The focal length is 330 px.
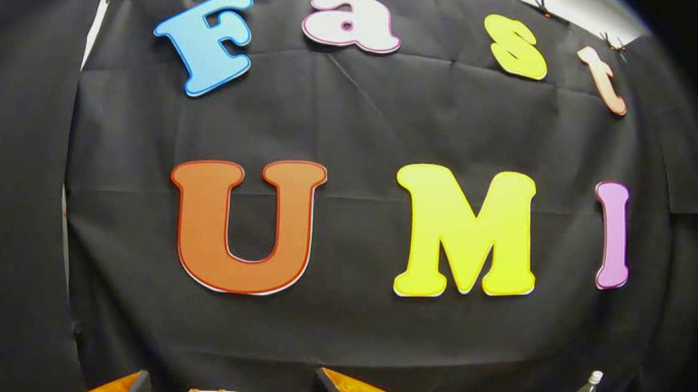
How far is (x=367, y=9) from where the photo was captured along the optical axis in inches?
29.38

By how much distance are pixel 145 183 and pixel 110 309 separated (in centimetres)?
34.4

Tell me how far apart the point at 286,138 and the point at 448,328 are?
1.896 feet

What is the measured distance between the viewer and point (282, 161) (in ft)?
2.177

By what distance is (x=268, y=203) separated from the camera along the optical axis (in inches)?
25.55

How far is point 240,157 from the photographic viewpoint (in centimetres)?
65.6

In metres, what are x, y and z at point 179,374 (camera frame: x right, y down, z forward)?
(-0.338, 0.436, 0.529)

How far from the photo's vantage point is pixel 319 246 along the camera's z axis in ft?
2.130

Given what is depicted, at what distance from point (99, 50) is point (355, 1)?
2.320ft

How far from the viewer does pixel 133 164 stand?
0.600m

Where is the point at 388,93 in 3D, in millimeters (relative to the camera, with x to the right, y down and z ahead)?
(106, -267, 725)

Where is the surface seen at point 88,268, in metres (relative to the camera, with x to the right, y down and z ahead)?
(-0.569, 0.174, 0.536)

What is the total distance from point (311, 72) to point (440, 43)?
366 millimetres

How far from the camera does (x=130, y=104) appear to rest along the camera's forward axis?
2.055 ft

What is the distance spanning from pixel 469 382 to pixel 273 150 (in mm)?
745

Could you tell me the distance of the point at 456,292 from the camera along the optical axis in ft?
2.165

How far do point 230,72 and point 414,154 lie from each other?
464 mm

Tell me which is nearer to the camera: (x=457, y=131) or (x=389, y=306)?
(x=389, y=306)

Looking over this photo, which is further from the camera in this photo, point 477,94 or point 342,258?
point 477,94

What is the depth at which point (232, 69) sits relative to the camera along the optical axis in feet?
2.234
